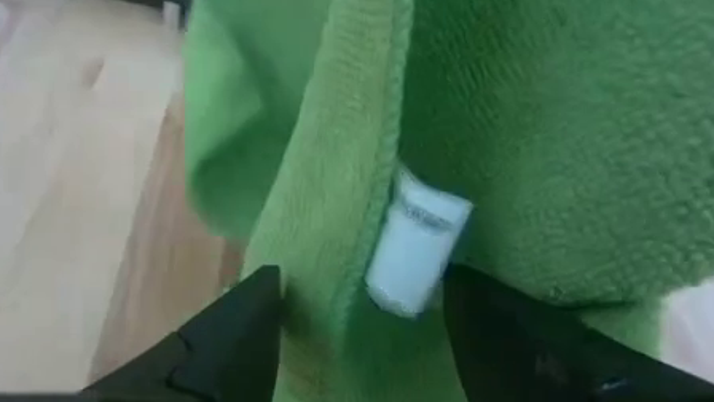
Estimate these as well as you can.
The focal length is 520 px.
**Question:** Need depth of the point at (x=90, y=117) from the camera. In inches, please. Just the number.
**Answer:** 10.7

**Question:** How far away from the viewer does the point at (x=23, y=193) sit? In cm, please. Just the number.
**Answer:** 22.6

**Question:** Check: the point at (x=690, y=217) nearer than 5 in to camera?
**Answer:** yes

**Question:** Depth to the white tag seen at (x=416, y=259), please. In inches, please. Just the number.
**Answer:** 3.5

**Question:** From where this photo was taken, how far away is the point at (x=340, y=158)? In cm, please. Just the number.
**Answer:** 9.4

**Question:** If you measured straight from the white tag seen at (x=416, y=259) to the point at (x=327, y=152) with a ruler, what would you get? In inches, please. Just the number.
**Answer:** 1.0

